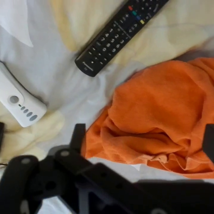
From where this photo was taken, how far away is the black TV remote at x=118, y=38? around 15.3 inches
From where this photo was taken, how far away is the crumpled orange cloth at x=159, y=100? around 16.3 inches
From where this photo was taken, how far away is the white remote at x=12, y=93? around 15.5 inches
From where this photo was taken, how far away is the spot at x=109, y=156? around 21.7 inches
From where this photo was taken, how far away is the spot at x=48, y=179? around 4.4 inches
From where this photo was taken, how far away is the spot at x=194, y=56? around 17.8 inches
I need to know if the spot at x=166, y=175 is closer than 20 inches to the camera. (yes/no) no
I need the actual distance from the black TV remote at x=118, y=38 to the spot at x=27, y=168, not the on-screen one. around 13.0 inches
